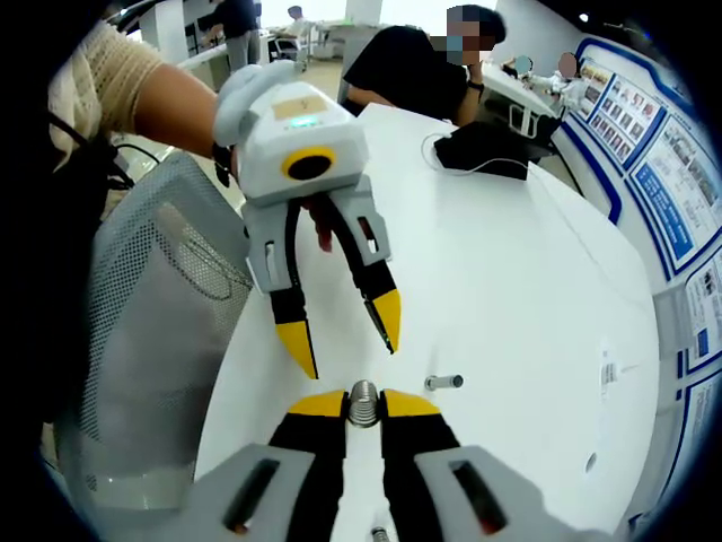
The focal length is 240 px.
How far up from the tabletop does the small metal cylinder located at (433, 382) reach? Its top is 5.9 centimeters up.
